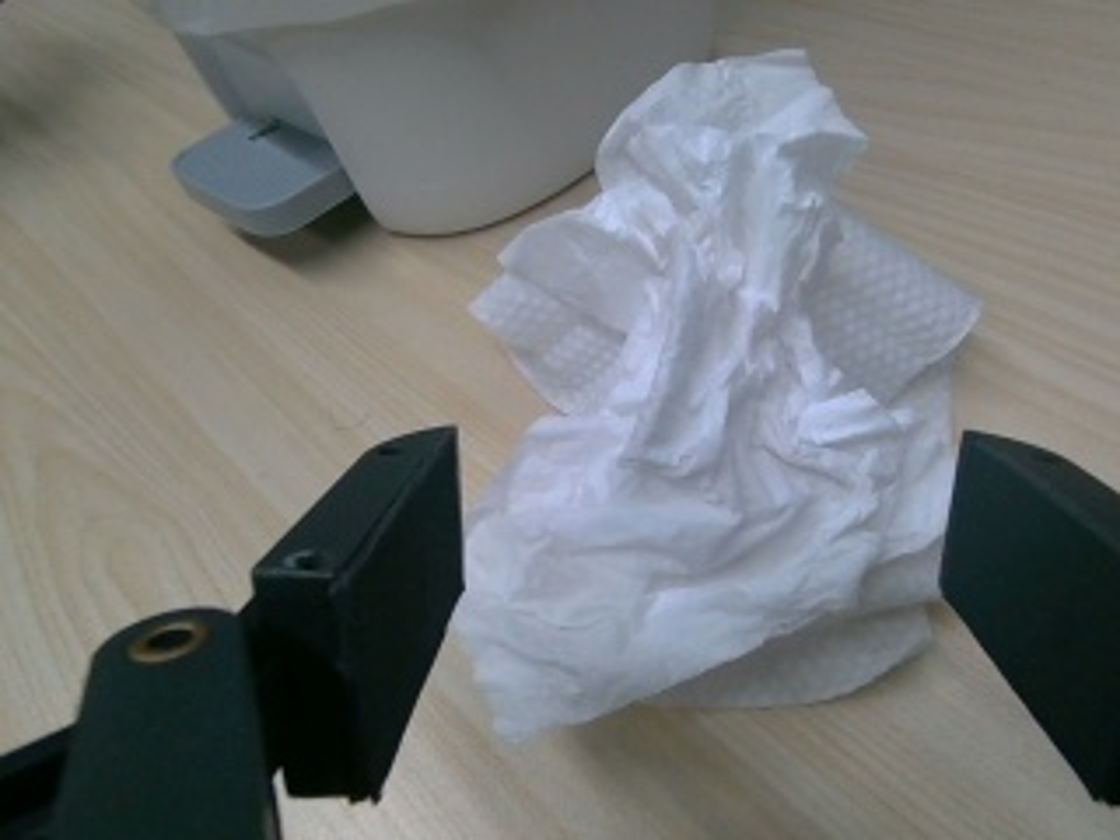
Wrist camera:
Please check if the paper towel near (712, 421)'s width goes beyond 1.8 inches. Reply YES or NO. YES
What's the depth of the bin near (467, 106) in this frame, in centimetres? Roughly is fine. Maybe 23 centimetres.
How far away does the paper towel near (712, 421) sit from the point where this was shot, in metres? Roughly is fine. 0.14 metres or so.
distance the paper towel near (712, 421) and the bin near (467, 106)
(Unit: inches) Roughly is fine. It's about 5 inches.
